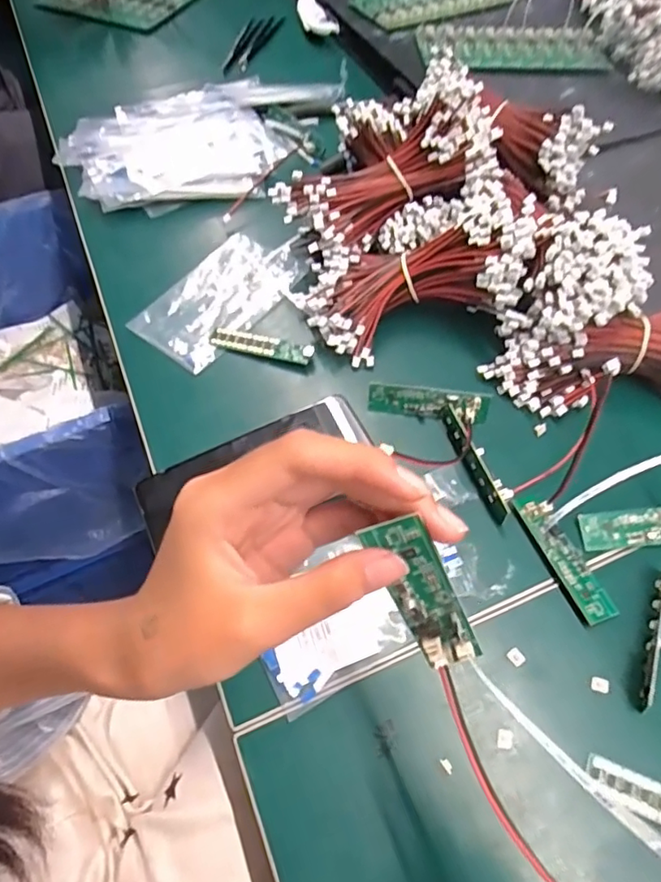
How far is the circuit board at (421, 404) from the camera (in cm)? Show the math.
Edges: (368, 395), (488, 411)
Actual span ≈ 8.5 cm
Span in pixels = sqrt((488 - 368)^2 + (411 - 395)^2) = 121 px
Focal length ≈ 570 px
Depth = focal length * actual span / span in pixels = 570 * 8.5 / 121 = 40.0 cm
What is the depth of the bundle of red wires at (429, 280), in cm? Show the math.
Edges: (307, 321), (527, 196)
Actual span ≈ 18.8 cm
Span in pixels = sqrt((527 - 307)^2 + (321 - 196)^2) = 253 px
Depth = focal length * actual span / span in pixels = 570 * 18.8 / 253 = 42.4 cm
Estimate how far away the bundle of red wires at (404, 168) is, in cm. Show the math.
Edges: (269, 196), (482, 91)
Actual span ≈ 18.4 cm
Span in pixels = sqrt((482 - 269)^2 + (196 - 91)^2) = 237 px
Depth = focal length * actual span / span in pixels = 570 * 18.4 / 237 = 44.3 cm
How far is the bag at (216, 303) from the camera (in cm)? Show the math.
Edges: (159, 351), (294, 239)
Actual span ≈ 14.4 cm
Span in pixels = sqrt((294 - 159)^2 + (351 - 239)^2) = 175 px
Depth = focal length * actual span / span in pixels = 570 * 14.4 / 175 = 46.9 cm
